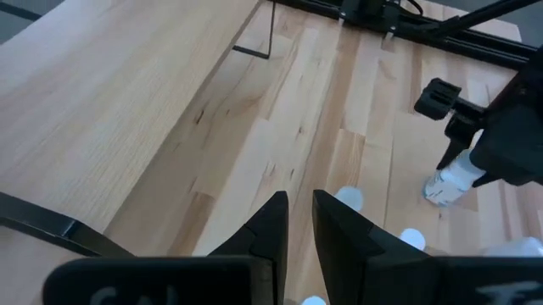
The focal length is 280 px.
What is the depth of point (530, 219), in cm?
39.1
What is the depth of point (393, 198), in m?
0.387
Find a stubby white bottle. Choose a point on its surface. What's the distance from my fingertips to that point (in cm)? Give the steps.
Where the fingertips would meet: at (299, 203), depth ≈ 11.0 cm
Stubby white bottle: at (450, 183), depth ≈ 33.4 cm
Ahead = object depth - fingertip depth = 33.4 - 11.0 = 22.4 cm
Right of the fingertips ≈ 20.6 cm
Down from the fingertips ≈ 1.5 cm
Total distance = √(ahead² + right² + down²) = √(22.4² + 20.6² + 1.5²) = 30.5 cm
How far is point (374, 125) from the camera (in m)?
0.455
